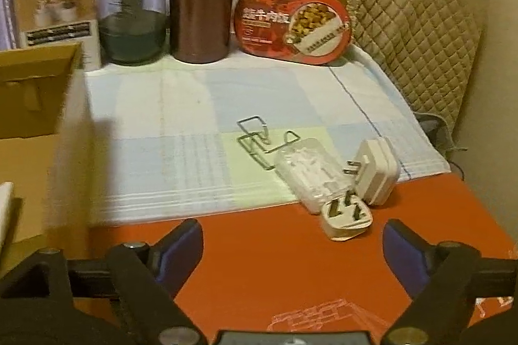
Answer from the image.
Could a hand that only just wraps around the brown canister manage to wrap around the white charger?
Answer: yes
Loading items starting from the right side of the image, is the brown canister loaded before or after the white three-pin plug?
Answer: after
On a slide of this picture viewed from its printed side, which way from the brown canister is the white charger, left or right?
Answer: right
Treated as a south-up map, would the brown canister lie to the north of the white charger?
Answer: no
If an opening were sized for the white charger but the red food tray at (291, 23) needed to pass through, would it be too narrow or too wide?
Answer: too narrow
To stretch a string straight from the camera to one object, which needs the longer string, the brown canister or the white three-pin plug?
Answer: the brown canister
